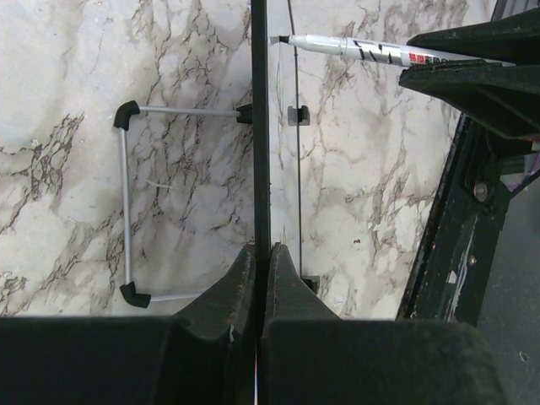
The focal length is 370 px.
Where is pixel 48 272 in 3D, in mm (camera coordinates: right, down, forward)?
(-156, 50, 261)

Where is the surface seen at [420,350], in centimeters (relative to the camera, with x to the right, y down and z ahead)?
(1.3, 1.3, 3.2)

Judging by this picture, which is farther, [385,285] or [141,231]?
[385,285]

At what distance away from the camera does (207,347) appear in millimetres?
45

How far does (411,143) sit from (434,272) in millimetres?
165

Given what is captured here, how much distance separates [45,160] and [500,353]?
0.605 metres

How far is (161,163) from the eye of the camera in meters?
0.303

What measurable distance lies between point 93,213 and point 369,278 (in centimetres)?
28.2

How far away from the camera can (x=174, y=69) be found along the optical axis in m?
0.313

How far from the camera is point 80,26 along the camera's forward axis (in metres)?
0.281

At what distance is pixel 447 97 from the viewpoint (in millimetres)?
196

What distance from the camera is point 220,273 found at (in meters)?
0.320

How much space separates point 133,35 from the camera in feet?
0.980

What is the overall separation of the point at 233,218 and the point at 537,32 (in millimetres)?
247

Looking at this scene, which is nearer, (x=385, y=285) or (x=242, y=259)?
(x=242, y=259)

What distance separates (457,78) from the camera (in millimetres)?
174

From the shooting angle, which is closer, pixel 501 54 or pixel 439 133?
pixel 501 54

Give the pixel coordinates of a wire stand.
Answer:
[125, 212]
